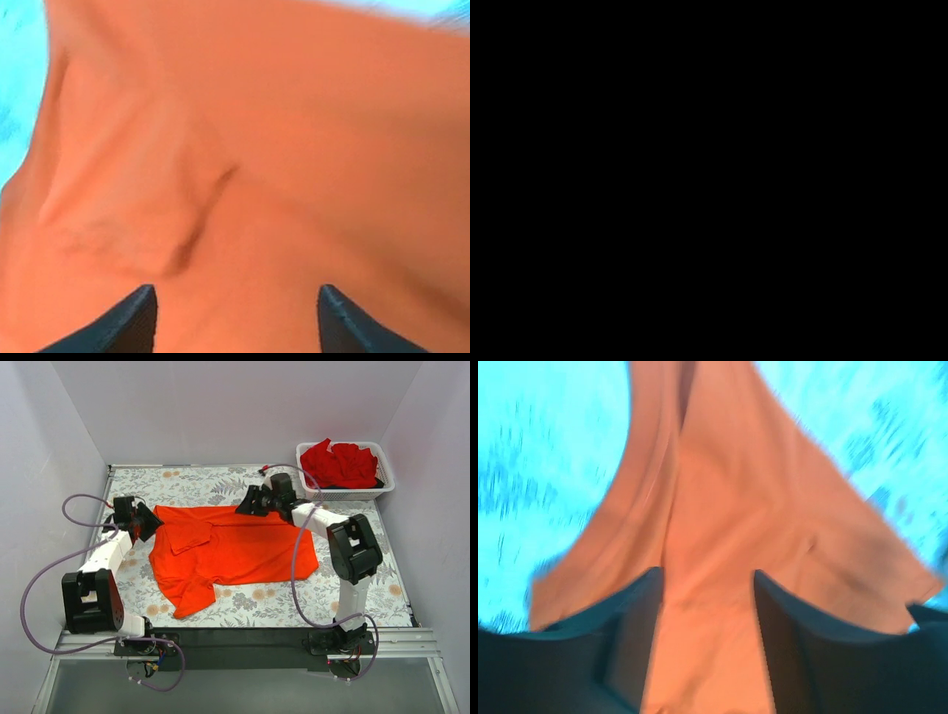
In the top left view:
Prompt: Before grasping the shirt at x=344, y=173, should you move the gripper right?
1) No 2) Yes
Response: 2

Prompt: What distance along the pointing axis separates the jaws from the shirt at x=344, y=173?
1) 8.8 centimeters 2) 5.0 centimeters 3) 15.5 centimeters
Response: 1

